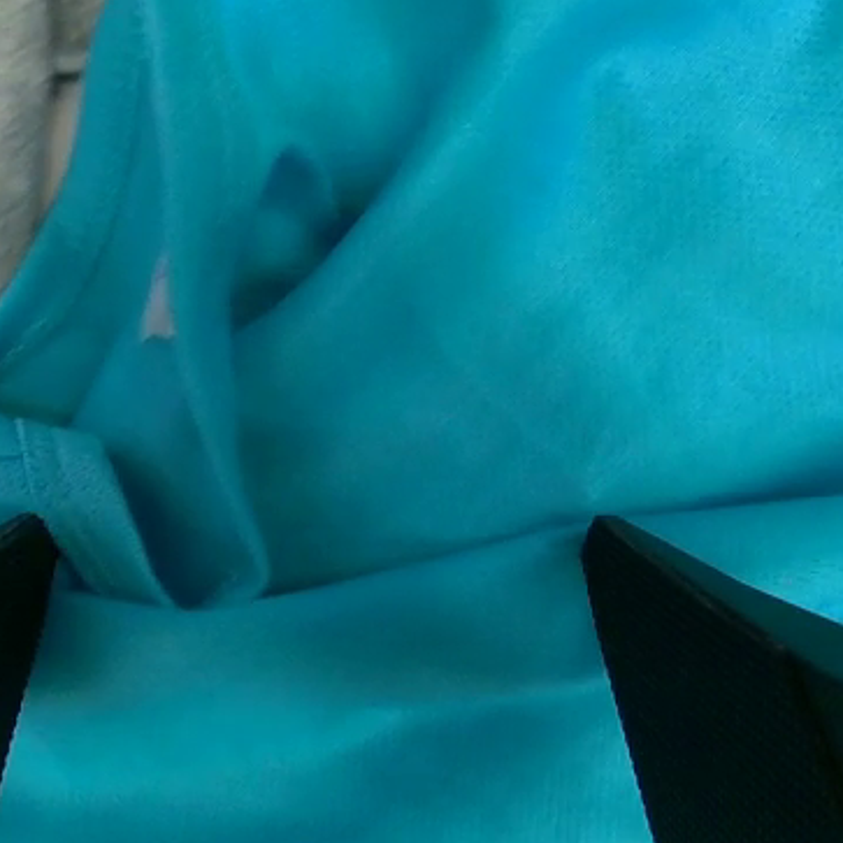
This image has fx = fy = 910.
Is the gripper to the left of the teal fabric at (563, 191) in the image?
yes
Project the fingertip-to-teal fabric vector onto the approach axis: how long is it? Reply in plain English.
Approx. 38 mm.
